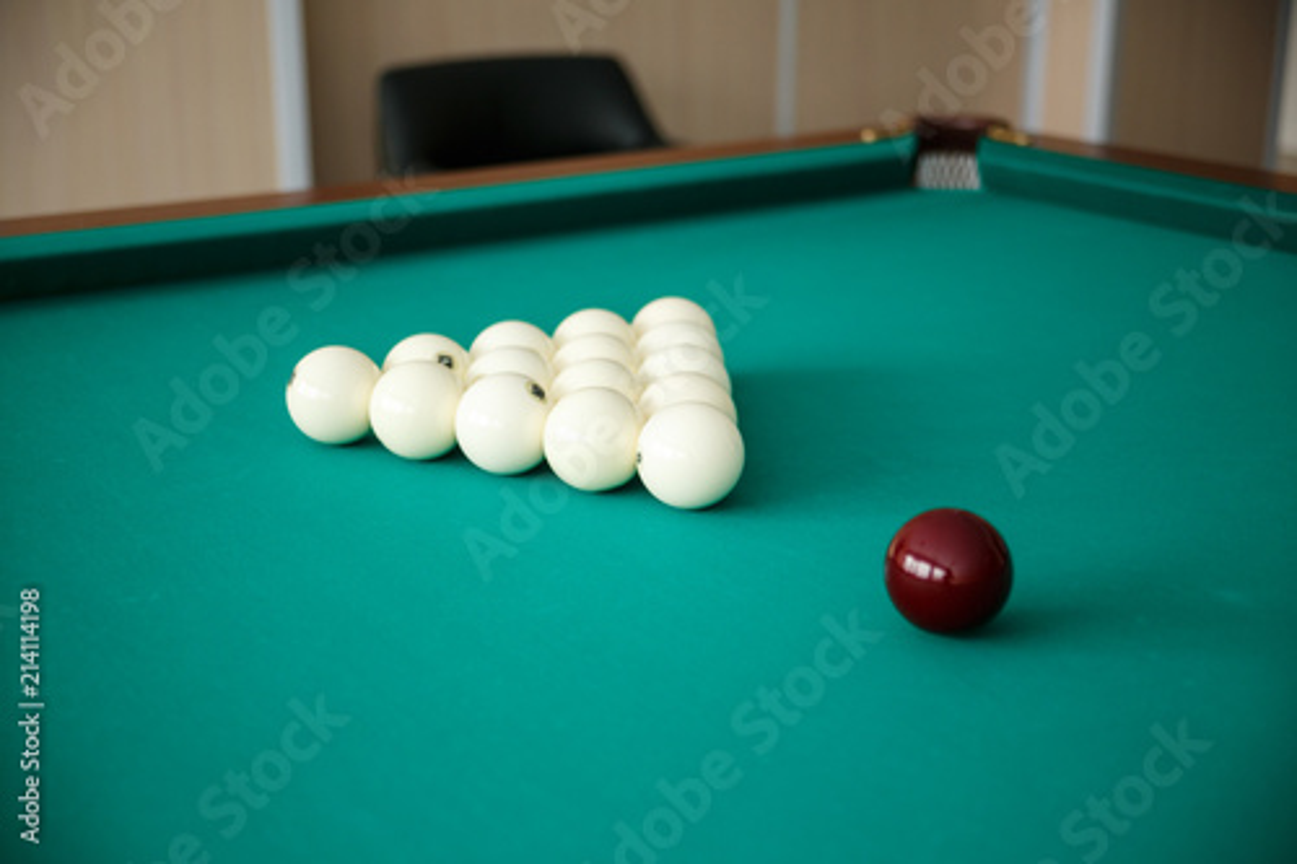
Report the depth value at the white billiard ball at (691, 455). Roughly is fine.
1.4 m
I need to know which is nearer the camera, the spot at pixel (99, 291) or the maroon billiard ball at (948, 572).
the maroon billiard ball at (948, 572)
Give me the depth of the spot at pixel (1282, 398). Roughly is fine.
1.6 m
